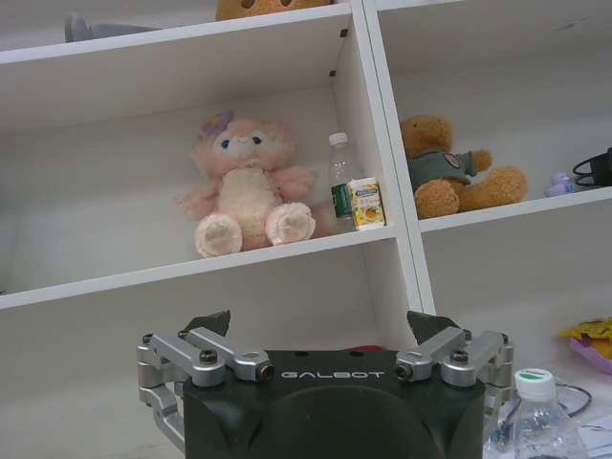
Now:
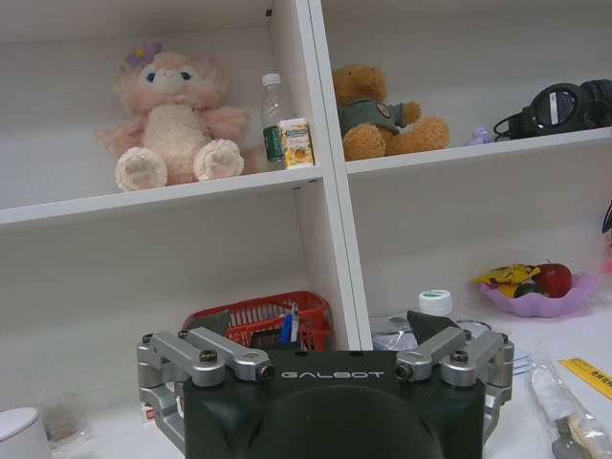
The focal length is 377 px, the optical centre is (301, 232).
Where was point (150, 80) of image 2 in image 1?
[224, 147]
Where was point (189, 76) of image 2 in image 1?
[260, 140]
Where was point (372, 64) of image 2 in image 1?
[436, 112]
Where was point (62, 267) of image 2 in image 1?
[142, 321]
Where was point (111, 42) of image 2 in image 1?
[188, 111]
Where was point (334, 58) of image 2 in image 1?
[397, 110]
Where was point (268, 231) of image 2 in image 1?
[335, 284]
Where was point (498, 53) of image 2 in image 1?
[572, 90]
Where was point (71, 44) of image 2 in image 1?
[154, 116]
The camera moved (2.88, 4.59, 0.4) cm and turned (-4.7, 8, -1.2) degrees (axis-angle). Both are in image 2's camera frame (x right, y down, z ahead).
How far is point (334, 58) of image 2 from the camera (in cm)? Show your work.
Same point in image 1: (397, 110)
Lens distortion: small
Without the rotation = (397, 110) rotated by (4.7, -8, 1.2) degrees = (347, 80)
Shift in y = 80 - 58 = 22 px
Pixels from centre = 80 - 232 = -152 px
Depth = (focal length · move down - pixels from centre · move ahead) / shift = (377 · 4.59 - (-152) · 0.4) / 22 = (1730.43 - (-60.8)) / 22 = 1791.23 / 22 = 81.4 cm
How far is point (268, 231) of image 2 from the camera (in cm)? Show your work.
Same point in image 1: (335, 284)
Lens distortion: small
Without the rotation = (335, 284) rotated by (4.7, -8, 1.2) degrees = (281, 253)
Shift in y = 253 - 231 = 22 px
Pixels from centre = 253 - 232 = 21 px
Depth = (focal length · move down - pixels from centre · move ahead) / shift = (377 · 4.59 - 21 · 0.4) / 22 = (1730.43 - 8.4) / 22 = 1722.03 / 22 = 78.3 cm
